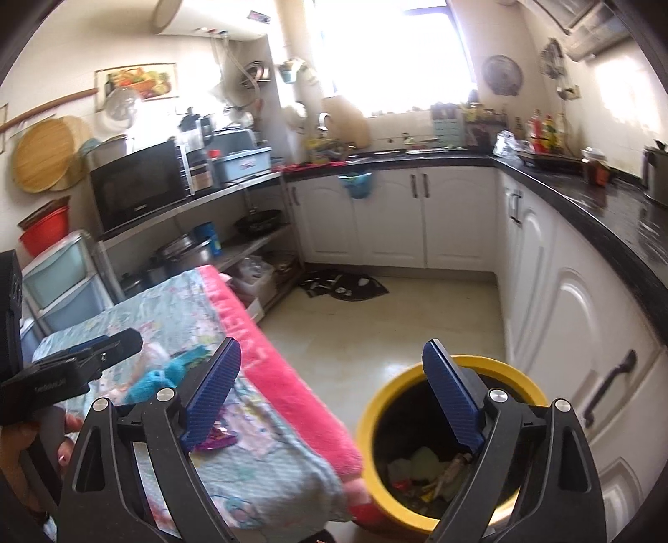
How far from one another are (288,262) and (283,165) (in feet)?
2.277

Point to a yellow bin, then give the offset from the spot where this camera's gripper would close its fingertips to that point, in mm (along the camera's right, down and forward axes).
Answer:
[368, 418], offset (48, 155, 171)

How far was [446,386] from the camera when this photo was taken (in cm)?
8.7

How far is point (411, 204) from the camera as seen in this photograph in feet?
4.306

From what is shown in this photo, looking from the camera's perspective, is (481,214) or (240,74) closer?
(481,214)

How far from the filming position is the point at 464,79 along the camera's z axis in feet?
4.065

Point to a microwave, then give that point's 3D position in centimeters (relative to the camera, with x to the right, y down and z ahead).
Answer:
[138,188], at (-74.6, -33.1, 74.2)

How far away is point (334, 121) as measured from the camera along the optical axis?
1707mm

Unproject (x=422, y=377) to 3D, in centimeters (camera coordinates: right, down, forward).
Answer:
(14.0, 15.8, 35.1)

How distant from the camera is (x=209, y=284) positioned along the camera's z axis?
0.661 metres

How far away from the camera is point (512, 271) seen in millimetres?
820

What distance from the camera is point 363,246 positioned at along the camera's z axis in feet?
5.203

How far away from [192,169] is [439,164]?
122.7 centimetres

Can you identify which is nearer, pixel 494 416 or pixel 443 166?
pixel 494 416

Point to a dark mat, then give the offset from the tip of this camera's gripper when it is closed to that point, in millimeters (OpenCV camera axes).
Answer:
(347,288), offset (98, 55, 1464)

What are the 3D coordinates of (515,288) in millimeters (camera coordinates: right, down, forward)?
(674, 52, 758)

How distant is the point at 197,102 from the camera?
126.1 cm

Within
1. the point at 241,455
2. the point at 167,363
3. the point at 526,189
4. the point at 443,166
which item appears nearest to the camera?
the point at 241,455

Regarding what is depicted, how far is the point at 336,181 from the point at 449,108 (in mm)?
989

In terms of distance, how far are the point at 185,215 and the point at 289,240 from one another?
737 millimetres
